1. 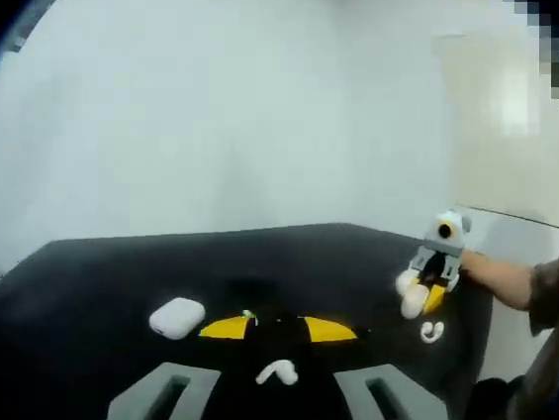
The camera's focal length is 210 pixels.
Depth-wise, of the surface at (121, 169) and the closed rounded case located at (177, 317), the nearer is the closed rounded case located at (177, 317).
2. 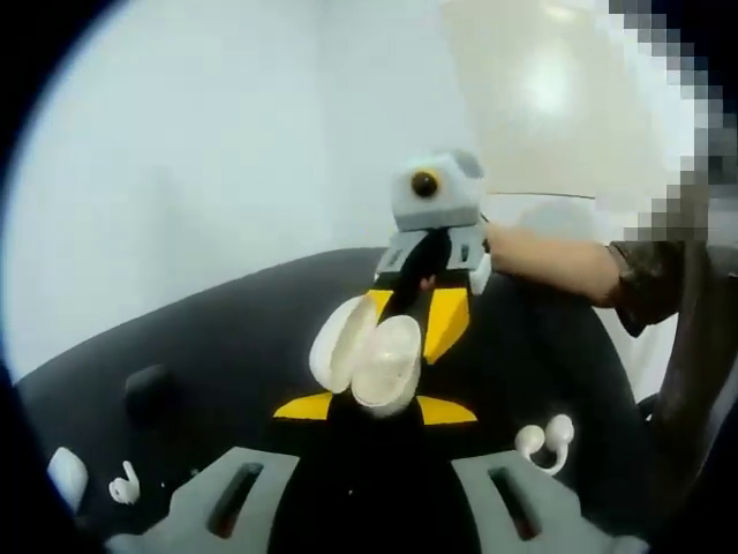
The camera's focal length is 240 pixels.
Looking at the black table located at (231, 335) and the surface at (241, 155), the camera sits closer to the black table located at (231, 335).
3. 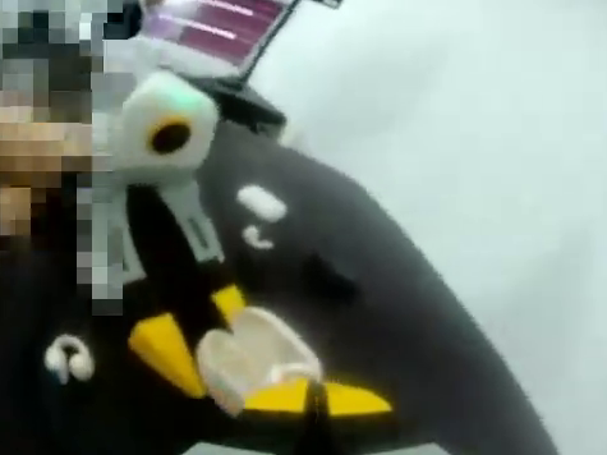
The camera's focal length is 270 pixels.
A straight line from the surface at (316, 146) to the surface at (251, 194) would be 829 mm long.
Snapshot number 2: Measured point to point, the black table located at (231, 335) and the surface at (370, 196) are 641 mm apart.
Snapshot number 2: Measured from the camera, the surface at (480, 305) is 253 mm away.
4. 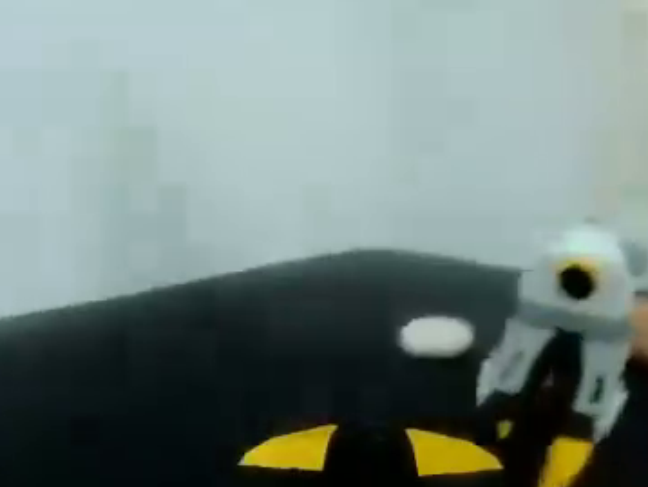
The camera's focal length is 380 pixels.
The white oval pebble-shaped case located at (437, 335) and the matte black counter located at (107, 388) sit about 287 mm from each other.
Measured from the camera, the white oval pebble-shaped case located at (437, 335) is 317 mm away.
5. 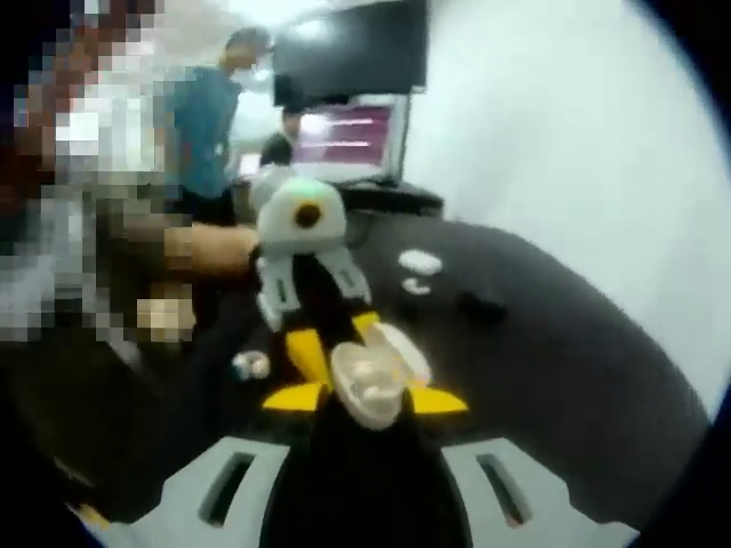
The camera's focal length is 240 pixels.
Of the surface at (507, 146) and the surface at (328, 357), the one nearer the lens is the surface at (328, 357).
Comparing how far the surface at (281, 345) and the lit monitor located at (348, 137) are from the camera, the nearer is the surface at (281, 345).
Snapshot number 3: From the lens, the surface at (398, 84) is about 788 mm away.
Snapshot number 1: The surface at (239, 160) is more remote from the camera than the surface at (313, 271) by 310 mm.
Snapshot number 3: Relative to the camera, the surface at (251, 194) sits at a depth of 335 mm.
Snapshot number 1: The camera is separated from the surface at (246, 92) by 641 mm.
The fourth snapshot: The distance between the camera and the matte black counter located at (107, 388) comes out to 263 mm.
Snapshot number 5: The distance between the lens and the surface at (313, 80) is 639 mm.
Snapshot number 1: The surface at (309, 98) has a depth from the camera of 786 mm.
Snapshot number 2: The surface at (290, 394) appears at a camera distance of 143 mm.
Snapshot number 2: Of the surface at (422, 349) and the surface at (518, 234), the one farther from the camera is the surface at (518, 234).
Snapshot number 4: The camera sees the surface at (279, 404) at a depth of 254 mm.
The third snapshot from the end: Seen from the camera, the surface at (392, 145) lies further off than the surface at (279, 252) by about 480 mm.
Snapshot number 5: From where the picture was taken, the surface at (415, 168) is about 1954 mm away.
